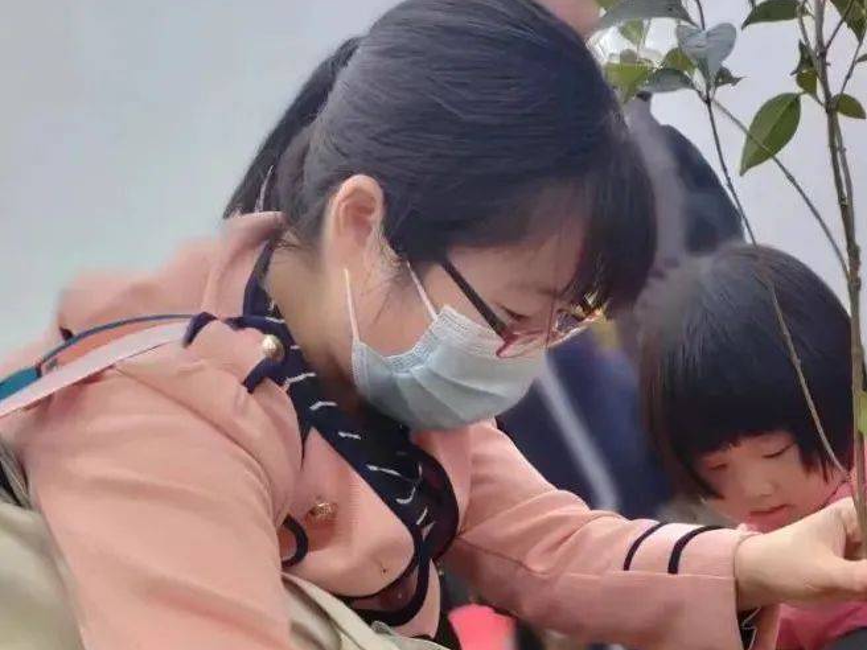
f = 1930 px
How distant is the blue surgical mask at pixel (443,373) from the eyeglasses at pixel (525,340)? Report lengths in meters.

0.053 m.

